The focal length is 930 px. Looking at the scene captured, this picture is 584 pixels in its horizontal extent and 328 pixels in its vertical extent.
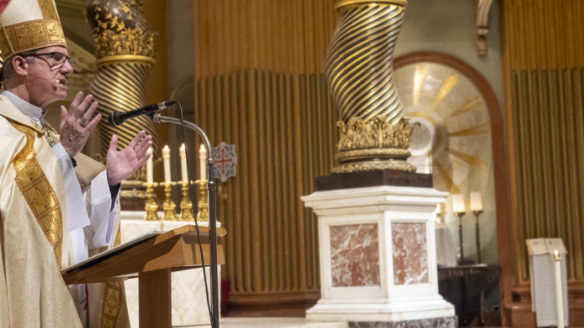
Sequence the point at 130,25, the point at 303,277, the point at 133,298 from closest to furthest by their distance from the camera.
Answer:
the point at 133,298 < the point at 130,25 < the point at 303,277

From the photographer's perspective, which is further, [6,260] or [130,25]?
[130,25]

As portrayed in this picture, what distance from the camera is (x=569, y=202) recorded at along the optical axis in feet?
37.8

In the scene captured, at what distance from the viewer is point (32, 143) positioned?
2861mm

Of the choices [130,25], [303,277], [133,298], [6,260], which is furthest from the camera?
[303,277]

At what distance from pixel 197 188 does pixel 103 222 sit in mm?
3553

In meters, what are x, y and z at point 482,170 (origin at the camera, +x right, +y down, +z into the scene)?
(2.51, 0.09, 12.20)

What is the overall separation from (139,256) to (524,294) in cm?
943

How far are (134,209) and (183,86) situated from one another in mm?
5728

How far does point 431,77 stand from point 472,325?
10.9 feet

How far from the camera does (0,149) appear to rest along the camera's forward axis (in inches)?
108

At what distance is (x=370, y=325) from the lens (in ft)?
20.1

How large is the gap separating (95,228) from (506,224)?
9.39 metres

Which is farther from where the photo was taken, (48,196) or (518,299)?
(518,299)

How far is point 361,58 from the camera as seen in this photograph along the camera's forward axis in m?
6.46

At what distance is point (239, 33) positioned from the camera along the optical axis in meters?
11.0

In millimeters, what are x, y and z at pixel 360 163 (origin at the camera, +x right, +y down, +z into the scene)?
(471, -3, 6405)

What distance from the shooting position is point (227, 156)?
10.7 m

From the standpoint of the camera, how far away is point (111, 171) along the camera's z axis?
3.04 meters

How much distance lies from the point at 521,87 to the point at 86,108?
9.64 metres

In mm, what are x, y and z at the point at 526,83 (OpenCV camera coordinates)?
(3007, -1030, 11825)

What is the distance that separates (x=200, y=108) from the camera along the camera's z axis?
36.5ft

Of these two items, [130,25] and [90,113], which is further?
[130,25]
